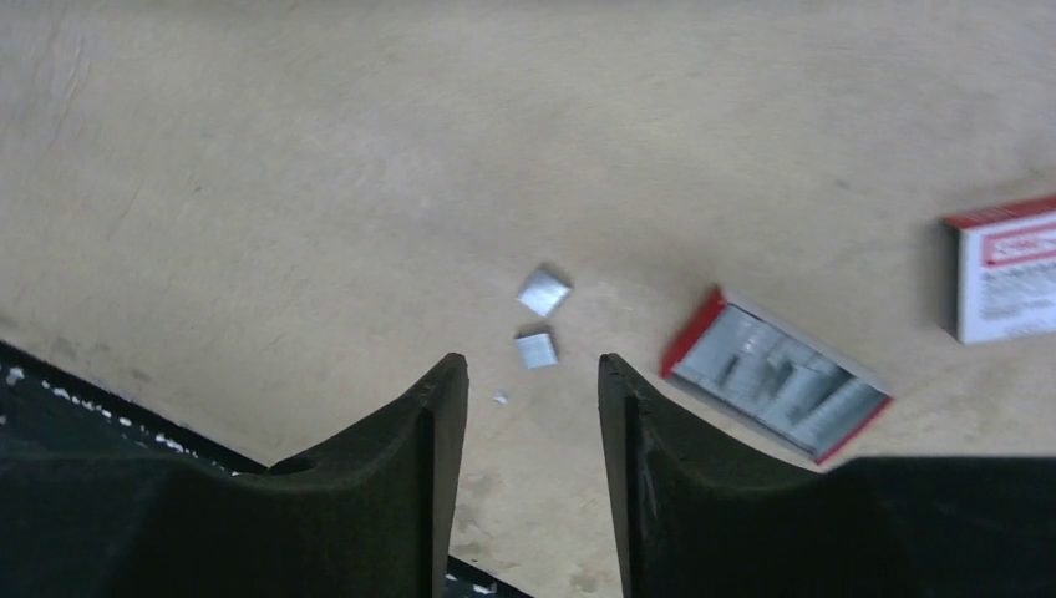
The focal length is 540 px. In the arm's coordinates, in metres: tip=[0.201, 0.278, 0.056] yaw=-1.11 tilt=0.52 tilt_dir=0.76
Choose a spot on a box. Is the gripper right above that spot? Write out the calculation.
Box: pixel (1003, 237)
Where the gripper would land: (553, 304)
Offset right in the image ≈ 0.127 m
Offset up in the image ≈ 0.033 m
Image right, in the arm's axes = (cos(yaw), sin(yaw)) = (cos(-1.11), sin(-1.11)) = (0.445, -0.896)
Image up, in the arm's axes = (-sin(yaw), cos(yaw)) = (0.896, 0.445)
Move = offset right × image right + offset up × image up = 0.127 × (0.445, -0.896) + 0.033 × (0.896, 0.445) = (0.086, -0.099) m
New position = tip + move = (0.201, 0.278) + (0.086, -0.099) = (0.287, 0.179) m
Distance to move = √(0.086² + (-0.099)²) = 0.131 m
Lined up (within 0.02 m)? 0.131 ≥ 0.02, so no
